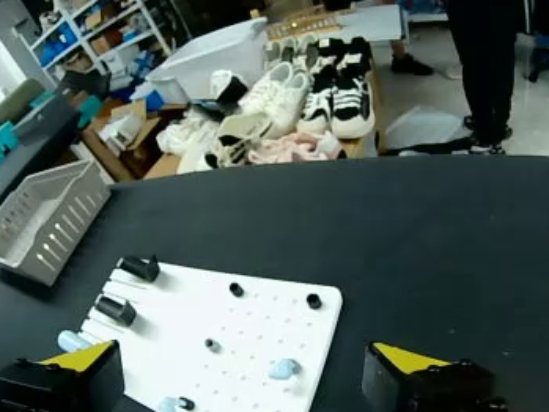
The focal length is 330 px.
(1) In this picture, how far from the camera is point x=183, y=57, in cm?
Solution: 133 cm
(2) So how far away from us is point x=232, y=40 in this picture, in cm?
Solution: 129 cm
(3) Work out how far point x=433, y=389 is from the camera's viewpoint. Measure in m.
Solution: 0.06 m
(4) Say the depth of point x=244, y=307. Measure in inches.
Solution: 12 in
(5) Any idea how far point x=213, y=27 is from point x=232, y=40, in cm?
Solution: 266 cm
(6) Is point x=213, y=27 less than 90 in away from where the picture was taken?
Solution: no
